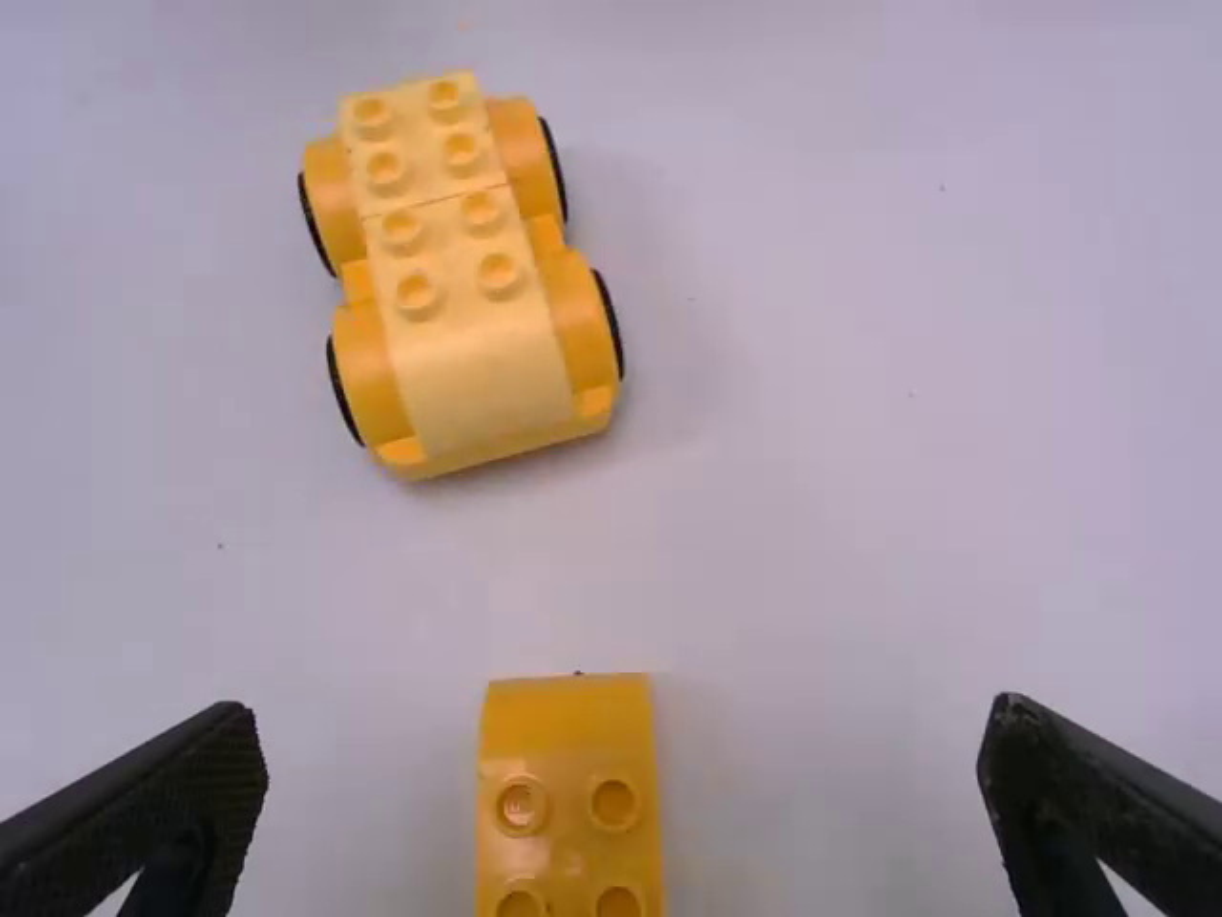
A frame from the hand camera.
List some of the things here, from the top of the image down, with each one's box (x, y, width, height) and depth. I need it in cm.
- yellow toy brick: [300, 71, 322, 407], 14.3 cm
- yellow toy brick: [475, 674, 189, 243], 12.2 cm

